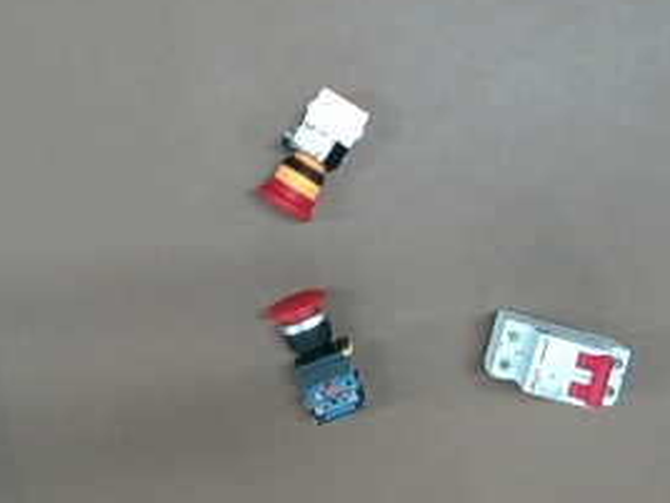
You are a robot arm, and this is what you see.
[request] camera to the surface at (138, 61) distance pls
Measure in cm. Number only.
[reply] 60.4
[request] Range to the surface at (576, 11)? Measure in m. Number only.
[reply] 0.596
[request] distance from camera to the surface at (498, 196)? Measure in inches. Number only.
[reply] 24.0
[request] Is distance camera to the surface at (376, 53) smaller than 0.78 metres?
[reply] Yes
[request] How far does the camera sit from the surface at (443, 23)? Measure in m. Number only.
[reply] 0.598
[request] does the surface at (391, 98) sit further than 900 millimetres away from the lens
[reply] No
